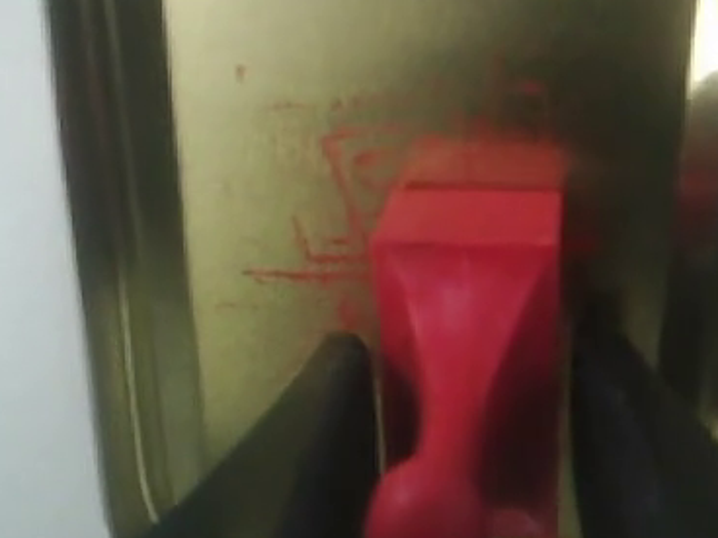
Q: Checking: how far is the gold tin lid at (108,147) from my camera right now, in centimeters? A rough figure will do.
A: Approx. 14 cm.
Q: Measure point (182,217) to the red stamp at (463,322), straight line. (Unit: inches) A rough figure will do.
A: Approx. 2 in.
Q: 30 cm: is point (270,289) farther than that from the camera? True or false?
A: False.
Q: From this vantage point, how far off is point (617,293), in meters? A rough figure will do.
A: Approx. 0.12 m.
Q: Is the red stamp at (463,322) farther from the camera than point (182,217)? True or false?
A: False.
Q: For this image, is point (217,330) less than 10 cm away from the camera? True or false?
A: False.
